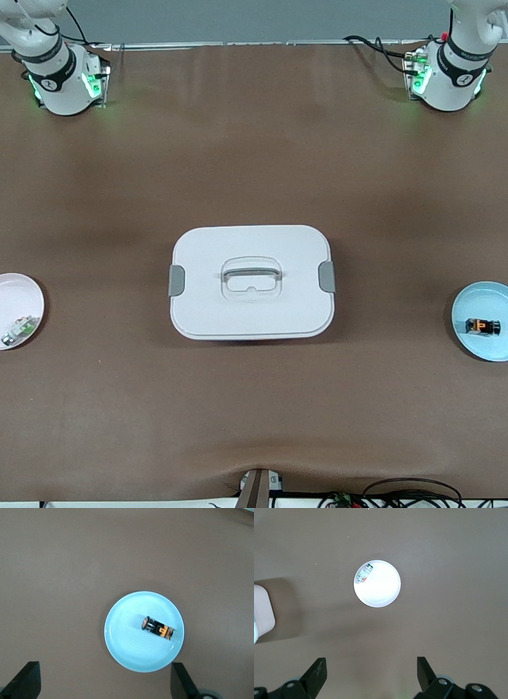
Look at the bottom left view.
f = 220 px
Horizontal alignment with the battery at (157, 629) requires moving which way, left or right?
Answer: Right
how far ahead of the gripper tips is the battery at (157, 629) along its axis
No need to be exact.
Answer: 13 inches
Is the blue plate at (129, 651) to the gripper's left or to its right?
Answer: Right
How far away along the pointing direction is the blue plate at (129, 651) from the gripper fingertips? No need to be exact.
Answer: 14 inches
